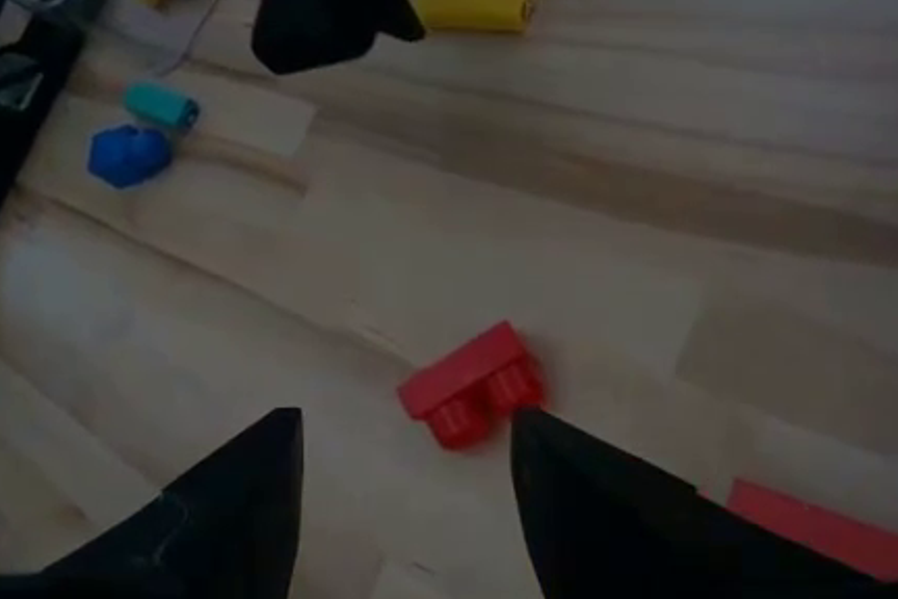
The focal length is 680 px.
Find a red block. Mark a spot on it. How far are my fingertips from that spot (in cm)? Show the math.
Where the fingertips would meet: pixel (414, 434), depth ≈ 10.9 cm
Red block: pixel (483, 381), depth ≈ 31.5 cm
Ahead = object depth − fingertip depth = 31.5 − 10.9 = 20.6 cm
Right of the fingertips ≈ 5.2 cm
Down from the fingertips ≈ 1.1 cm
Distance = √(ahead² + right² + down²) = √(20.6² + 5.2² + 1.1²) = 21.3 cm
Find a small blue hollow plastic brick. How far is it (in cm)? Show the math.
Position in the image: (127, 150)
Edge pixels: (87, 168), (166, 141)
Apparent size = √((166 − 87)² + (168 − 141)²) = 83 px
Actual size ≈ 6.4 cm
Depth = focal length × actual size / apparent size = 680 × 6.4 / 83 = 52.4 cm
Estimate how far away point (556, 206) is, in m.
0.353
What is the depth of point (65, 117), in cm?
60.9
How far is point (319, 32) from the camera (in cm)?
29.9
